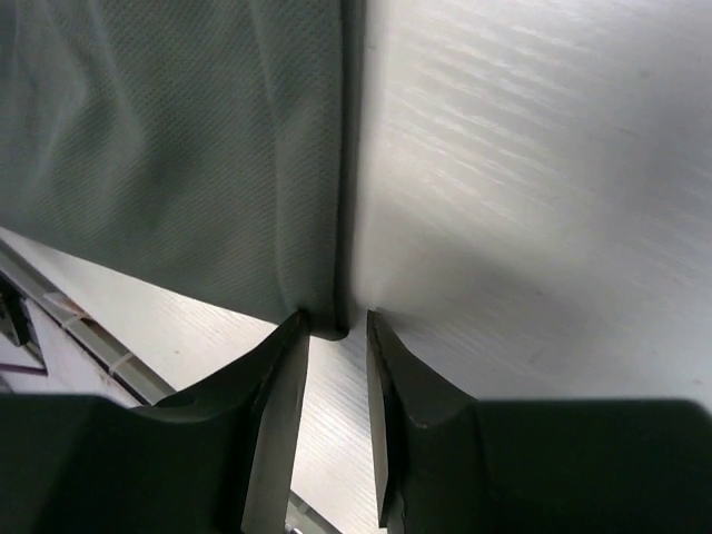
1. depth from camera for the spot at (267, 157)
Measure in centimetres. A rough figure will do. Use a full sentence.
From the viewpoint of this photo, the spot at (267, 157) is 13 cm away.
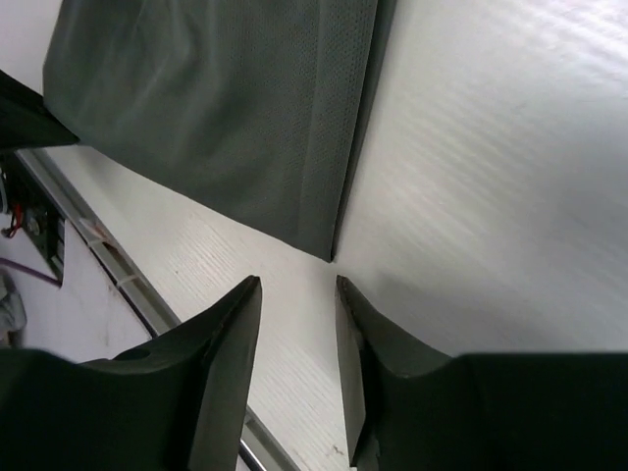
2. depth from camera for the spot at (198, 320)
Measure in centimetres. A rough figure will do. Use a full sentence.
From the viewpoint of this photo, the spot at (198, 320) is 10 cm away.
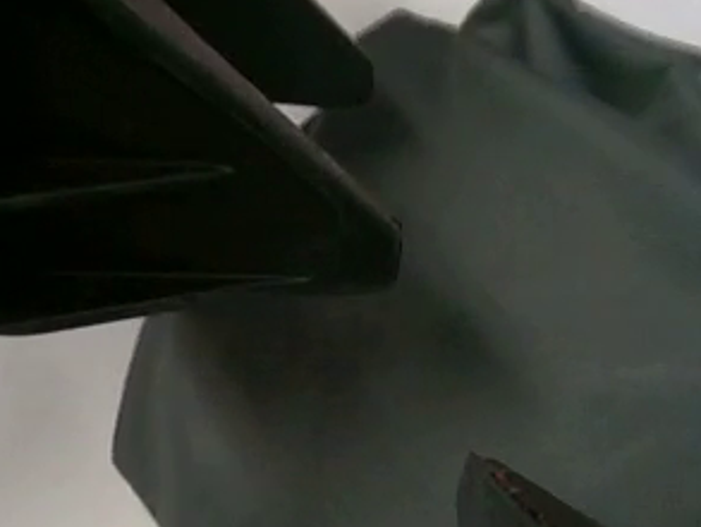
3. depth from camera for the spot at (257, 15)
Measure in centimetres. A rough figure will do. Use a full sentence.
From the viewpoint of this photo, the spot at (257, 15) is 24 cm away.
